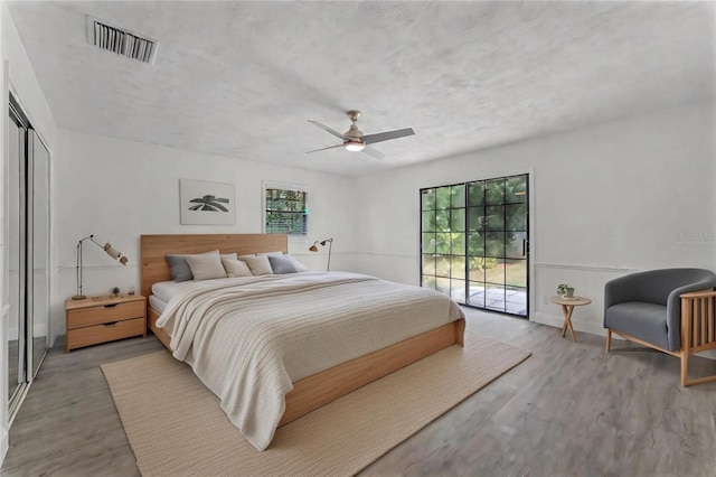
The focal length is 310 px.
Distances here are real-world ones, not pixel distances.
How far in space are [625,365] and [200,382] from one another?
369 cm

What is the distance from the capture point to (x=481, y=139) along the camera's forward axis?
13.4 feet

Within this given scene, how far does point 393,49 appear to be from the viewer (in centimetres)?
213

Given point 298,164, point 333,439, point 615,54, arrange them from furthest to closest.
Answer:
point 298,164 → point 615,54 → point 333,439

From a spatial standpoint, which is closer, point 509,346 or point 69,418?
point 69,418

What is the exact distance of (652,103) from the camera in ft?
10.0

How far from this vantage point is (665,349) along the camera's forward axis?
2590mm

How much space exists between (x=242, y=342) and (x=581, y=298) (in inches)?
143

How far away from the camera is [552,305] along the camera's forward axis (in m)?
4.02

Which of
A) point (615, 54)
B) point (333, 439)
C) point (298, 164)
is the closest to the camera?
point (333, 439)

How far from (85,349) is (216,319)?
192 centimetres

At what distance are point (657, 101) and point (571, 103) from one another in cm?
82

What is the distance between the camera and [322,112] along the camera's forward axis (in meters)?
3.15

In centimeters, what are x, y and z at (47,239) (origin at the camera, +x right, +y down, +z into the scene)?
(-302, 1, 304)

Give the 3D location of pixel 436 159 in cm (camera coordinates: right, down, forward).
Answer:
(130, -130, 516)

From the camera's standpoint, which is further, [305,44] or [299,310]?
[299,310]

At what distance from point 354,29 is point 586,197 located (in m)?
3.37

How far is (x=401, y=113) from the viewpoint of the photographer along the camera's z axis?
10.5 feet

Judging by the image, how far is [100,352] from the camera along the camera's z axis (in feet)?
10.3

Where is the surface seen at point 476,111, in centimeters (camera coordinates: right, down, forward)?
(120, -129, 318)

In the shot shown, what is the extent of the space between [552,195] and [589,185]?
1.30 ft

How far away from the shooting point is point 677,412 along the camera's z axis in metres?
2.10

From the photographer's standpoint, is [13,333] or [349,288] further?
[349,288]
